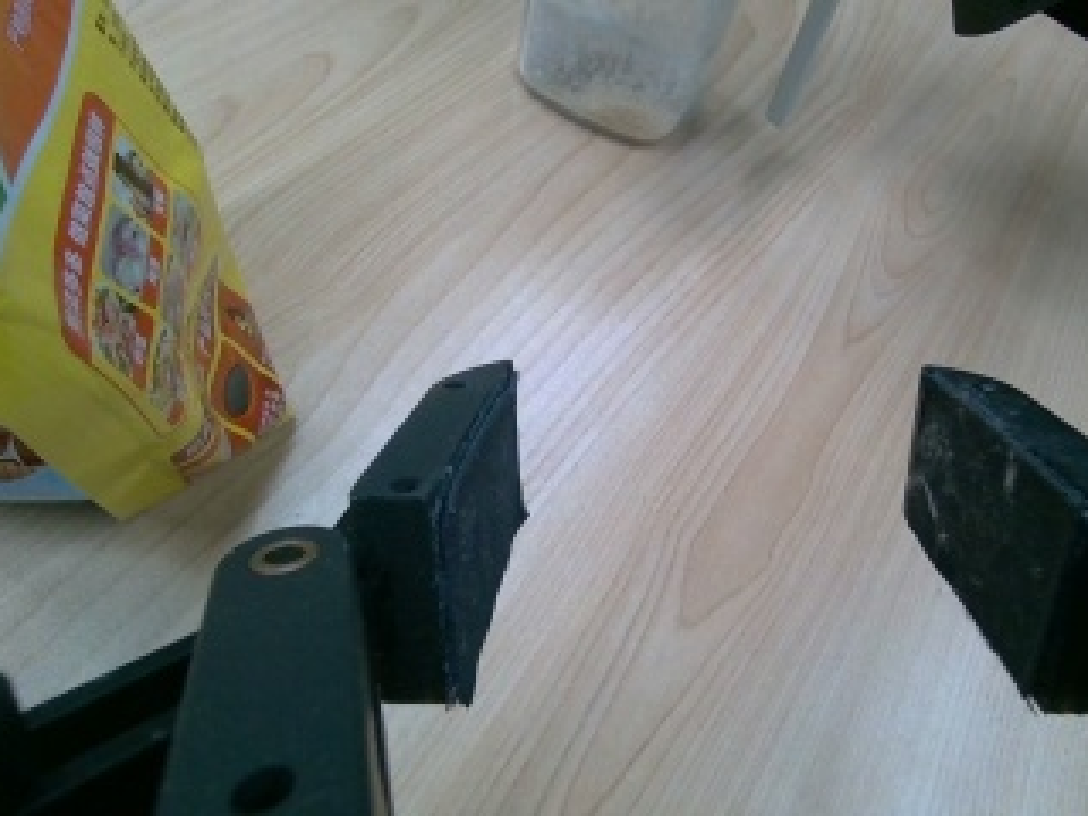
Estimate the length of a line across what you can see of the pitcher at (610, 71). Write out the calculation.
Actual size ≈ 7.2 cm
Opposite edges: (521, 71), (705, 71)
Size in the image = 705 − 521 = 184 px
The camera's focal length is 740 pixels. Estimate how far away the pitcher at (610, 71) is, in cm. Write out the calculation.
Depth = focal length × actual size ÷ size in the image = 740 × 7.2 ÷ 184 = 29.0 cm
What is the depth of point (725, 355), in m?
0.255
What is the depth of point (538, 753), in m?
0.177
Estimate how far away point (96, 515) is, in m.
0.177
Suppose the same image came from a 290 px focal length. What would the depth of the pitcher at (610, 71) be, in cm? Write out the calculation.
Depth = focal length × actual size ÷ size in the image = 290 × 7.2 ÷ 184 = 11.3 cm
